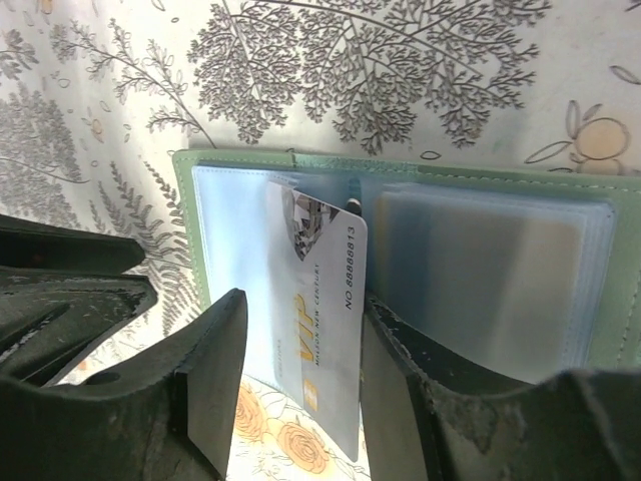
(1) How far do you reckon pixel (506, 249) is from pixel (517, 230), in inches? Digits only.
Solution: 0.2
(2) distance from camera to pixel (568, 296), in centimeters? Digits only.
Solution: 11.3
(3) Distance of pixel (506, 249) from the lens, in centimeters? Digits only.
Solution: 11.7
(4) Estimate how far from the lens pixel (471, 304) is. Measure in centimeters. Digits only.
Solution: 12.7
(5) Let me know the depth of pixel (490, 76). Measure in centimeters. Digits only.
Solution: 11.2
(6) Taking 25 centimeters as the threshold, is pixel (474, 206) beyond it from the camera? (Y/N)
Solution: N
